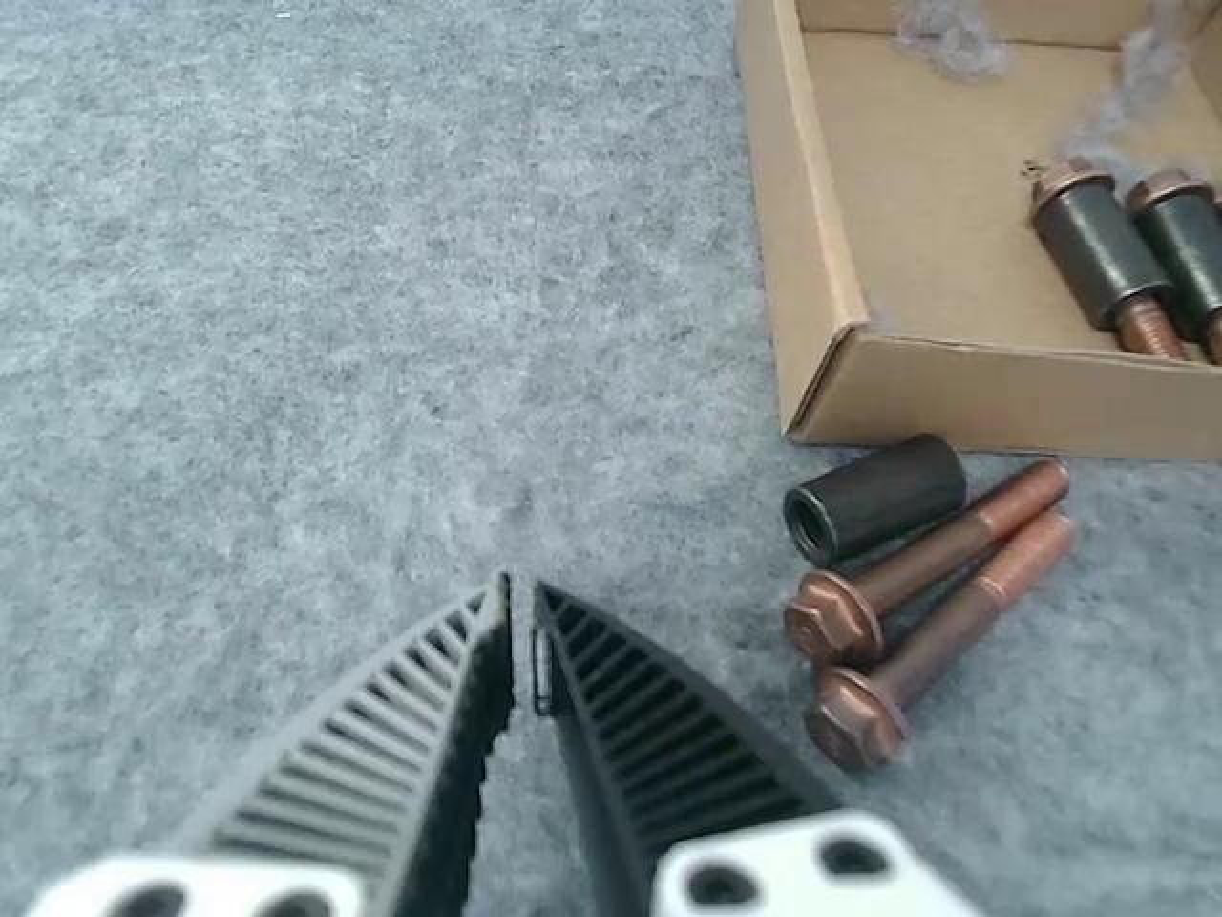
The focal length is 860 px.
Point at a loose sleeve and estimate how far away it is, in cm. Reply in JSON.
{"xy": [873, 497], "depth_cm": 17.3}
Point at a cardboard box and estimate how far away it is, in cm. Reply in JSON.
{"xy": [995, 392], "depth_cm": 17.9}
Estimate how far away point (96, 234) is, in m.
0.215
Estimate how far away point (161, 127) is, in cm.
23.7
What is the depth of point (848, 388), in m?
0.177
